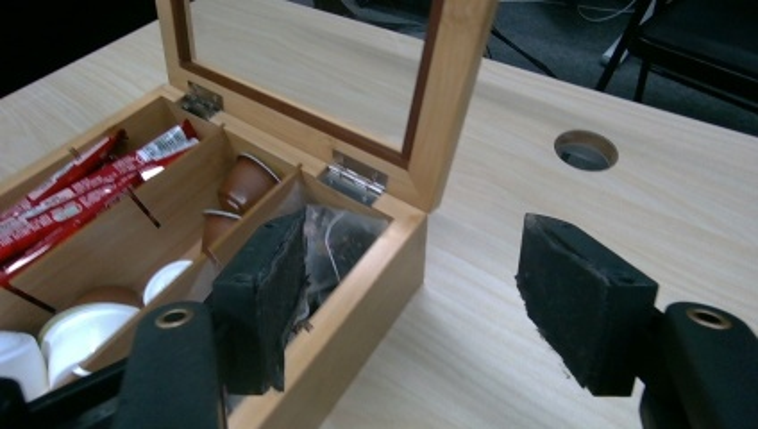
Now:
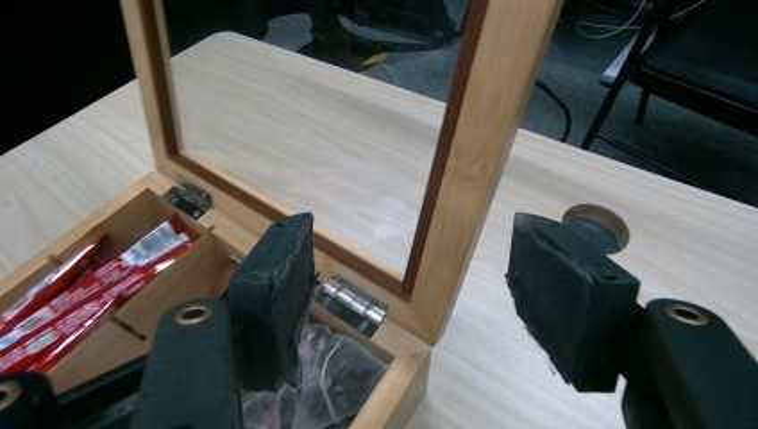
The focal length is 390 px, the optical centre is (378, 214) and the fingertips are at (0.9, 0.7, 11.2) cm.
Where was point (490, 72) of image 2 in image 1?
out of view
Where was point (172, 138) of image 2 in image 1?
[186, 48]
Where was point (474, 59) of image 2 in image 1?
out of view
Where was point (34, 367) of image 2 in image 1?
[61, 230]
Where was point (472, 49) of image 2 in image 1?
out of view
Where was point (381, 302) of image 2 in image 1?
[381, 175]
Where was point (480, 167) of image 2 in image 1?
[472, 6]
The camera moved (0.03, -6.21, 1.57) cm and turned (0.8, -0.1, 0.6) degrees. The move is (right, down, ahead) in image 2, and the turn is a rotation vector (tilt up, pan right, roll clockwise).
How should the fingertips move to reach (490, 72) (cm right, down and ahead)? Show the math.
Same point in image 1: out of view, so can't triangulate
Depth by eye ≈ 11.9 cm
Right of the camera = (x - centre x) * depth / focal length = (490 - 378) * 11.9 / 390 = 3.4 cm
Down from the camera = (y - centre y) * depth / focal length = (72 - 214) * 11.9 / 390 = -4.3 cm
From the fingertips = (right, down, depth) - fingertips = (3.4, -4.3, 11.9) - (0.9, 0.7, 11.2) = (2.5, -5.0, 0.7) cm
Would the fingertips close on that exact spot? no
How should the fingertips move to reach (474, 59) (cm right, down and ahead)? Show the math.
Same point in image 1: out of view, so can't triangulate
Depth by eye ≈ 12.0 cm
Right of the camera = (x - centre x) * depth / focal length = (474 - 378) * 12.0 / 390 = 3.0 cm
Down from the camera = (y - centre y) * depth / focal length = (59 - 214) * 12.0 / 390 = -4.8 cm
From the fingertips = (right, down, depth) - fingertips = (3.0, -4.8, 12.0) - (0.9, 0.7, 11.2) = (2.1, -5.5, 0.8) cm
Would the fingertips close on that exact spot? no
